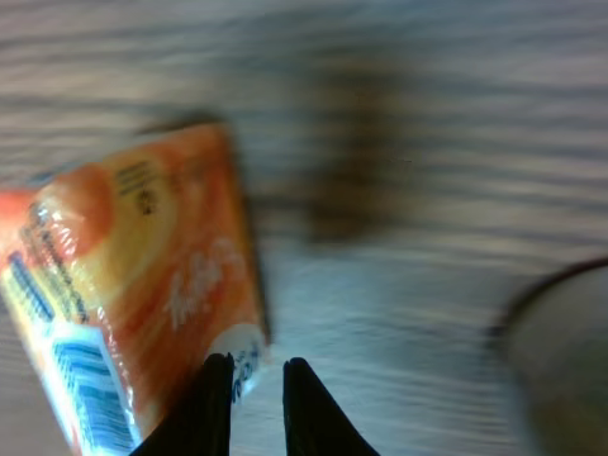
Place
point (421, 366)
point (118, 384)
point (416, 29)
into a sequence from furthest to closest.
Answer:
point (421, 366), point (416, 29), point (118, 384)

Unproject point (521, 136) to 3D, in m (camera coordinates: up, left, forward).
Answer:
(0.022, -0.052, 0.105)

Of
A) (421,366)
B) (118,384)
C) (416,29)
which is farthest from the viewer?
(421,366)

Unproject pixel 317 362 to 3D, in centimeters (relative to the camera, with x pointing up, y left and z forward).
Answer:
(-4.3, -0.4, 13.3)

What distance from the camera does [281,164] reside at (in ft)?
0.36

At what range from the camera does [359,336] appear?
12.8 centimetres

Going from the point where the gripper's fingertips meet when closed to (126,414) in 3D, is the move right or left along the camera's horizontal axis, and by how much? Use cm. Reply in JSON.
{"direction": "left", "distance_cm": 2.3}

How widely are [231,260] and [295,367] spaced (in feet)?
0.11

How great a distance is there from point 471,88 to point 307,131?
0.04m

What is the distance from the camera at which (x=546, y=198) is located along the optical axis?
11.0cm

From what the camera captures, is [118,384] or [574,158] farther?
[574,158]

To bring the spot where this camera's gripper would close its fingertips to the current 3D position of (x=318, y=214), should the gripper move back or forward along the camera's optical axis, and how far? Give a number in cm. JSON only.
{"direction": "forward", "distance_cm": 2.1}

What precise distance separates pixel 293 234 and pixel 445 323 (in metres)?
0.05

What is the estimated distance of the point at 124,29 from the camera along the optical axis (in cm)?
10.1

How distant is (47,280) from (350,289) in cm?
8.0

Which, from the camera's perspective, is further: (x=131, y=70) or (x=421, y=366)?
(x=421, y=366)

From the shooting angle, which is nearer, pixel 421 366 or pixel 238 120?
pixel 238 120

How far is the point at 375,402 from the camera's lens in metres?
0.14

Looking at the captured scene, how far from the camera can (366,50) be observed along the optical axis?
0.10 metres

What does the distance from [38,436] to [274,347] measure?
111mm

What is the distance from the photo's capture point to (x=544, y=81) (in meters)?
0.10

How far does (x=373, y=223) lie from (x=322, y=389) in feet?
0.17

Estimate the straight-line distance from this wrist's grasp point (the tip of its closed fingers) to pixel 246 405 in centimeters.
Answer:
5.5

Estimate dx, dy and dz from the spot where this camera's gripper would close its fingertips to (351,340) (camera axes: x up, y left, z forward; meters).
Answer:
(0.000, -0.025, 0.034)

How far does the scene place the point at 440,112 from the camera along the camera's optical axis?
10.4 cm

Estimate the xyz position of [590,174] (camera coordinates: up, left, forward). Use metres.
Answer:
(0.013, -0.070, 0.107)

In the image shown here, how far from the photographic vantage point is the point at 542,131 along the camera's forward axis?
10.4cm
